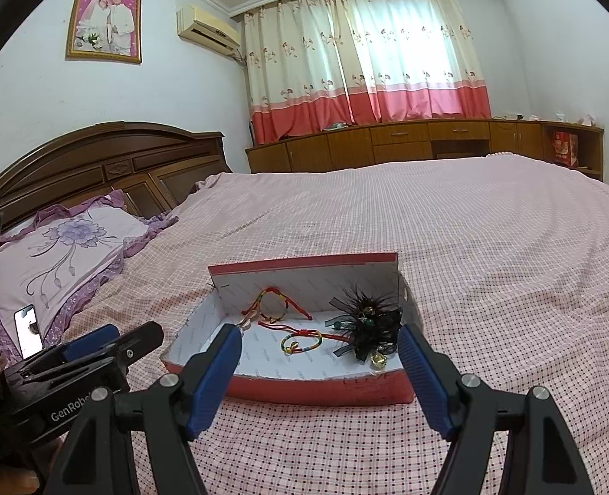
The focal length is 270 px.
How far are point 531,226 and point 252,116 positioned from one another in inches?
98.16

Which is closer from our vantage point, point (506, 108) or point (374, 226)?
point (374, 226)

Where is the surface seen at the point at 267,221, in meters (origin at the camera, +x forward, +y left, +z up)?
(0.790, 0.111, 0.077)

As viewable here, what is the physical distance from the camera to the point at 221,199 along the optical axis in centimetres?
106.2

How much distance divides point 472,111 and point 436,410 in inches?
107.54

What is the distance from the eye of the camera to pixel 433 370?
0.256 ft

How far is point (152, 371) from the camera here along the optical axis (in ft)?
0.941

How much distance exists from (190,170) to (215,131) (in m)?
0.654

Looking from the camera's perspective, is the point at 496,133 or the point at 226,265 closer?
the point at 226,265

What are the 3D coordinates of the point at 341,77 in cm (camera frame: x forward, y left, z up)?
(209.9, -31.7, 158.8)

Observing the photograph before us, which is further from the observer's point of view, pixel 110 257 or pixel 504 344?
pixel 110 257

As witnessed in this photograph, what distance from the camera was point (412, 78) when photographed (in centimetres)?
202.4

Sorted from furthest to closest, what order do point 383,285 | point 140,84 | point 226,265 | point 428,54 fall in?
point 428,54, point 140,84, point 226,265, point 383,285

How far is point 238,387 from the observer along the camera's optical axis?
8.96 inches

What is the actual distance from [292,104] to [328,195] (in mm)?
1787

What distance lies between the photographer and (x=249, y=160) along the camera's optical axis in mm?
2367

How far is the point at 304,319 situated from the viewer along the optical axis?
1.167ft

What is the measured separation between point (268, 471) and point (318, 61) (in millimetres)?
2723

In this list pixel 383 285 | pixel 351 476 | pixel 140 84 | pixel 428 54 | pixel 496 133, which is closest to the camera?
pixel 351 476

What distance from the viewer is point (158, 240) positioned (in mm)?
736

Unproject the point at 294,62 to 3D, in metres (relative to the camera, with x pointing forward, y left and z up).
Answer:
(2.119, 0.122, 1.783)

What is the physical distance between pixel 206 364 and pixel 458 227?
1.766ft

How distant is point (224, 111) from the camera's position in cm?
197.2
